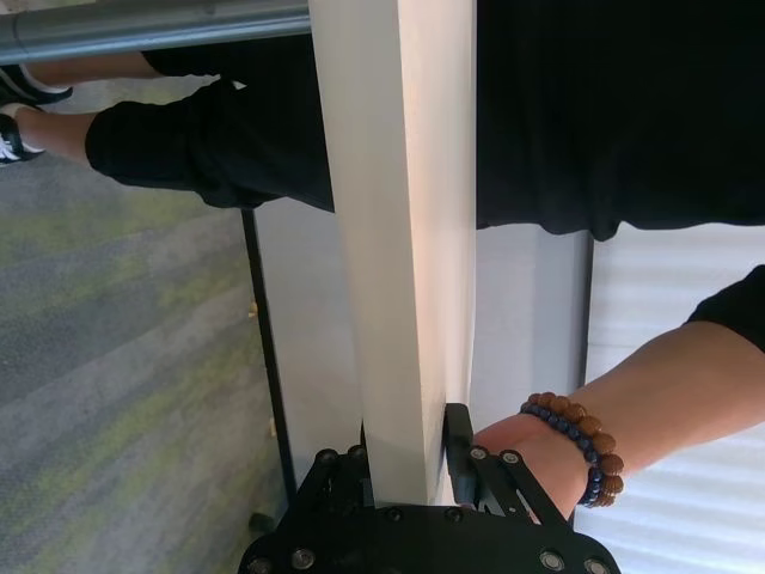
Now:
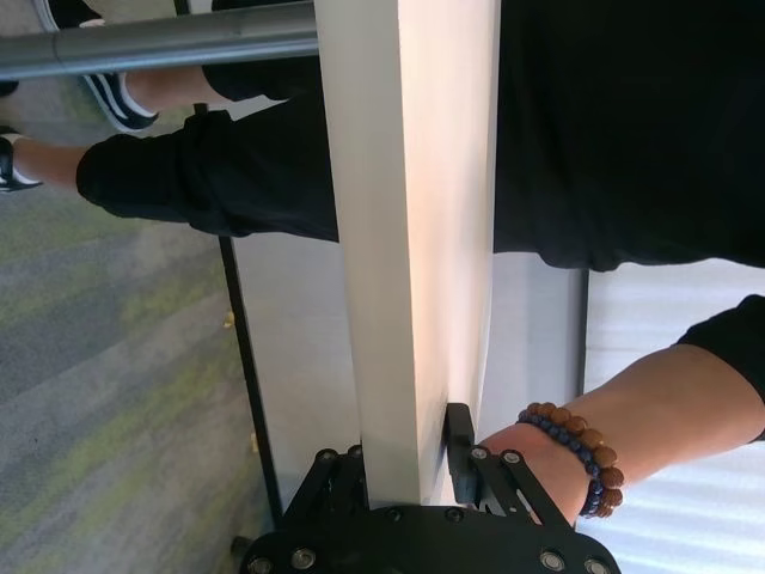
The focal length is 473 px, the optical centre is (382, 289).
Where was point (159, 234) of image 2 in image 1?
[192, 229]
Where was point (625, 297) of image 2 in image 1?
[626, 297]
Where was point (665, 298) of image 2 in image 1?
[663, 299]
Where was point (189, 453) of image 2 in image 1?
[214, 433]
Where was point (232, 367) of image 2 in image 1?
[254, 355]
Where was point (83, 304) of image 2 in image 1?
[126, 291]
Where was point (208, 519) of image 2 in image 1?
[230, 495]
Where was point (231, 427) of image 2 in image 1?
[252, 410]
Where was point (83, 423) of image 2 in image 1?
[124, 399]
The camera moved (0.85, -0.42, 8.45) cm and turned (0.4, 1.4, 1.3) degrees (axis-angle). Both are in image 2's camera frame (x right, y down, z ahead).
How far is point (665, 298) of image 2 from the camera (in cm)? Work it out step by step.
In image 1: (663, 299)
Lens distortion: small
Corrected for the turn = (663, 299) rotated by (-0.4, -1.4, -1.3) degrees = (648, 296)
Shift in x = 648 - 665 = -17 px
Pixels from centre = 648 - 382 = 266 px
Depth = (focal length * move right - pixels from centre * move ahead) / shift = (473 * 0.85 - 266 * 8.45) / (-17) = (402.05 - 2247.7) / (-17) = -1845.65 / (-17) = 108.6 cm
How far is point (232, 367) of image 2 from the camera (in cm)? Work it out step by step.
In image 1: (254, 355)
Lens distortion: small
Corrected for the turn = (254, 355) rotated by (-0.4, -1.4, -1.3) degrees = (243, 362)
Shift in x = 243 - 232 = 11 px
Pixels from centre = 243 - 382 = -139 px
Depth = (focal length * move right - pixels from centre * move ahead) / shift = (473 * 0.85 - (-139) * 8.45) / 11 = (402.05 - (-1174.55)) / 11 = 1576.6 / 11 = 143.3 cm
